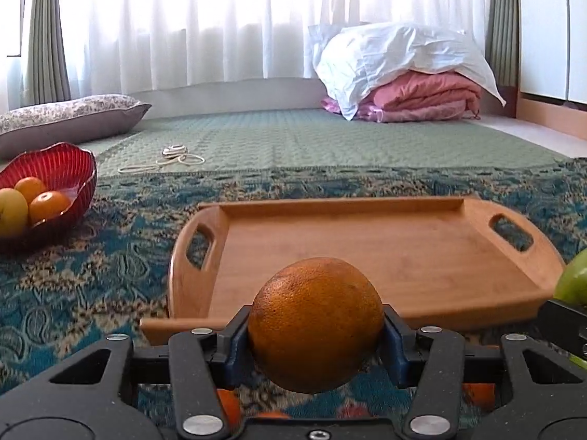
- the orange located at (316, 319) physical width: 46 mm
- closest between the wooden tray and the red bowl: The wooden tray
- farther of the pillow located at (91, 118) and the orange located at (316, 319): The pillow
